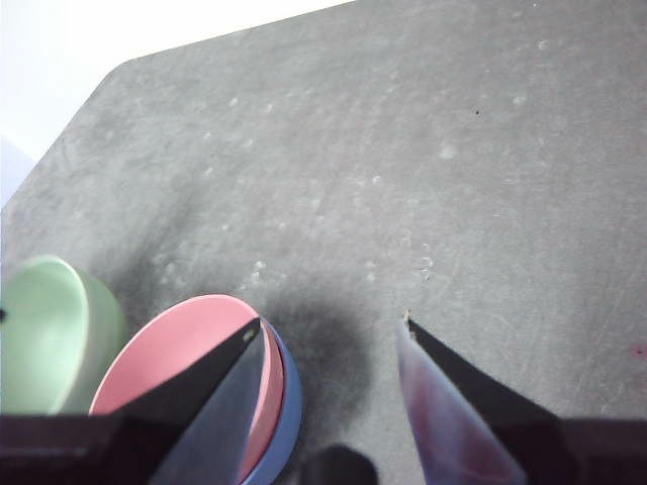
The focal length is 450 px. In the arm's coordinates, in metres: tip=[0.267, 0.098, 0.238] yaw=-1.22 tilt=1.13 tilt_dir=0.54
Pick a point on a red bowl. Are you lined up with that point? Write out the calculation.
Red bowl: pixel (187, 349)
Going straight down, the gripper lands: below the image
Gap right in the image ≈ -0.190 m
Gap up in the image ≈ 0.119 m
Image right, in the arm's axes = (cos(yaw), sin(yaw)) = (cos(-1.22), sin(-1.22)) = (0.344, -0.939)
Image up, in the arm's axes = (-sin(yaw), cos(yaw)) = (0.939, 0.344)
Move = gap right * image right + gap up * image up = -0.190 * (0.344, -0.939) + 0.119 * (0.939, 0.344) = (0.046, 0.219) m
Target = tip + move = (0.267, 0.098) + (0.046, 0.219) = (0.313, 0.317) m
Distance to move = sqrt(0.046^2 + 0.219^2) = 0.224 m
Lined up (within 0.02 m)? 0.224 >= 0.02, so no
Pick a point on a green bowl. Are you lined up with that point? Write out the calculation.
Green bowl: pixel (45, 334)
Going straight down, the gripper lands: below the image
Gap right in the image ≈ -0.357 m
Gap up in the image ≈ 0.163 m
Image right, in the arm's axes = (cos(yaw), sin(yaw)) = (cos(-1.22), sin(-1.22)) = (0.344, -0.939)
Image up, in the arm's axes = (-sin(yaw), cos(yaw)) = (0.939, 0.344)
Move = gap right * image right + gap up * image up = -0.357 * (0.344, -0.939) + 0.163 * (0.939, 0.344) = (0.030, 0.391) m
Target = tip + move = (0.267, 0.098) + (0.030, 0.391) = (0.297, 0.489) m
Distance to move = sqrt(0.030^2 + 0.391^2) = 0.392 m
Lined up (within 0.02 m)? 0.392 >= 0.02, so no
